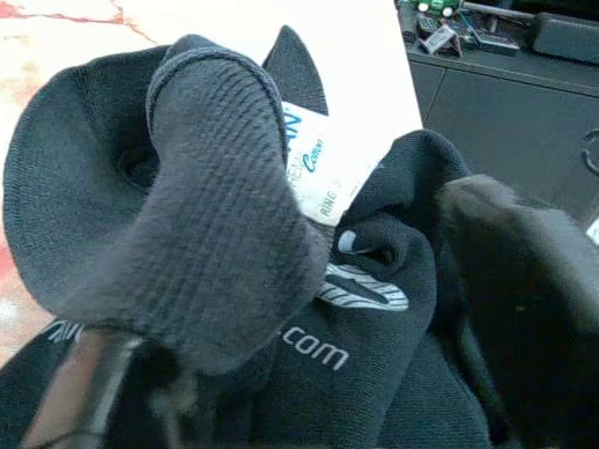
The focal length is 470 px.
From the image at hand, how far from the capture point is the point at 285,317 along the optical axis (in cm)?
7.1

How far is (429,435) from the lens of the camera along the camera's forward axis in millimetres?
115

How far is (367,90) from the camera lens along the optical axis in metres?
0.361

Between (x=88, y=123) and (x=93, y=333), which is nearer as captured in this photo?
(x=93, y=333)

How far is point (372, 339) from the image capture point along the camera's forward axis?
0.410 feet

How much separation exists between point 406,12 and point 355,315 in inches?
47.19

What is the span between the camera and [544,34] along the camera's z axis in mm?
1050

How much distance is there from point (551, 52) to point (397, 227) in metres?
1.129

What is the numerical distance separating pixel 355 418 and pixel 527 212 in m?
0.064

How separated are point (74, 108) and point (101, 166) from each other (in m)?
0.019

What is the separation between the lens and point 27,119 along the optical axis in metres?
0.121

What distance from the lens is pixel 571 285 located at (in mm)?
65

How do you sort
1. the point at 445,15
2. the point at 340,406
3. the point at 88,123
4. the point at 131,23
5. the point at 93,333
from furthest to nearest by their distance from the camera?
1. the point at 445,15
2. the point at 131,23
3. the point at 88,123
4. the point at 340,406
5. the point at 93,333

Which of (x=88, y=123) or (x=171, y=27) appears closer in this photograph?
(x=88, y=123)

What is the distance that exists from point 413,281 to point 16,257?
10.6 cm

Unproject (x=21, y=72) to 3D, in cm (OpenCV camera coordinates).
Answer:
(-17.3, -9.5, 27.9)

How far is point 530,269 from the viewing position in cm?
7.0

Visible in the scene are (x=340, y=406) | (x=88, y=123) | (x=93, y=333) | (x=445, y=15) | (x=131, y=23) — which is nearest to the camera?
(x=93, y=333)

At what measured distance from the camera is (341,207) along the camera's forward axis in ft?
0.422

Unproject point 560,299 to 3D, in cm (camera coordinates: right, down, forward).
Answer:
(3.6, 1.0, 6.6)

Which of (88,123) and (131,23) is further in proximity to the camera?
(131,23)

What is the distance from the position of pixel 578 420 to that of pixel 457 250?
0.032 meters

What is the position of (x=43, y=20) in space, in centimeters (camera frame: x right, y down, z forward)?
(-20.1, -16.0, 35.2)
